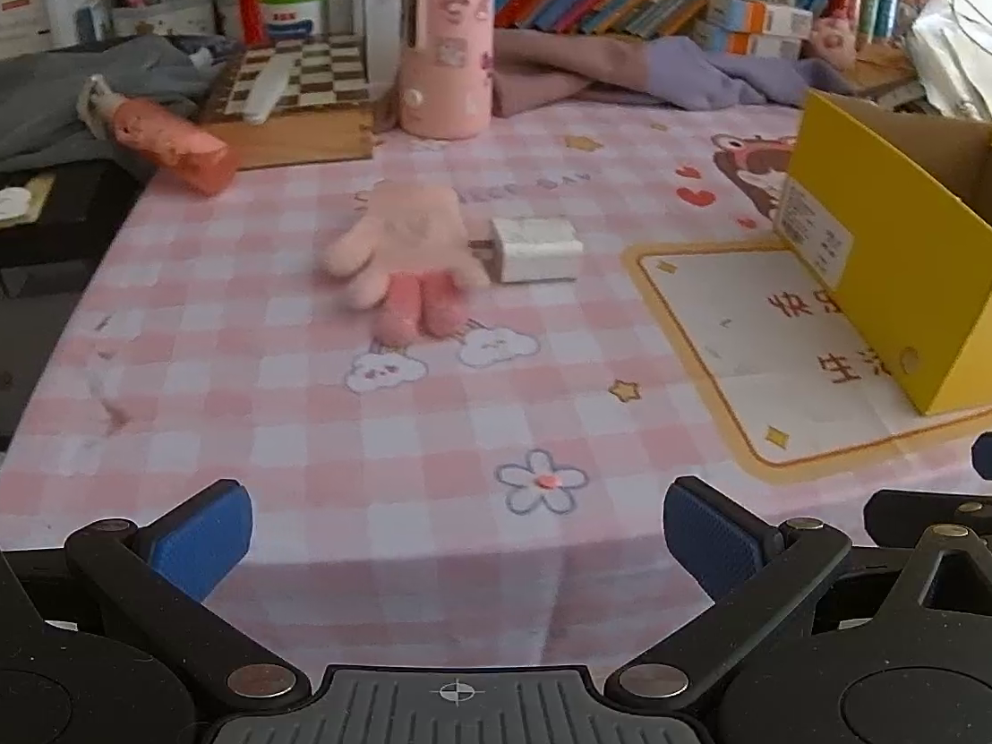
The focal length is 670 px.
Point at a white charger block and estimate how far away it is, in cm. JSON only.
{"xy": [534, 251], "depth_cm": 39.1}
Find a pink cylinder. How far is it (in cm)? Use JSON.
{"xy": [445, 47], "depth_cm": 52.5}
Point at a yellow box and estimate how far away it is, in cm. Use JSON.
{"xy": [978, 279], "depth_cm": 26.7}
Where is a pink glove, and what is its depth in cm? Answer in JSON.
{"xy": [408, 260], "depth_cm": 39.5}
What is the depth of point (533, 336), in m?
0.364
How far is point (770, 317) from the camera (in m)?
0.385
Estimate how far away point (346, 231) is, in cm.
44.5
